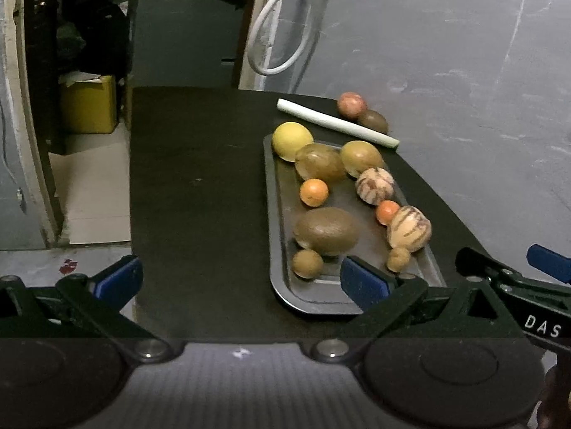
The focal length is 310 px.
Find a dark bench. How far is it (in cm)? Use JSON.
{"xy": [197, 186], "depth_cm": 37.8}
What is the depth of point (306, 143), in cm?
42.7
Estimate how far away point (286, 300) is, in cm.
25.3
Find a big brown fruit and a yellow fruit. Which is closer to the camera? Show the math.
Big brown fruit: pixel (327, 231), depth ≈ 29.5 cm
Yellow fruit: pixel (292, 141), depth ≈ 42.5 cm
Compare the depths: 29.5 < 42.5
Closer: big brown fruit
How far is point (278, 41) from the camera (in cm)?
86.3
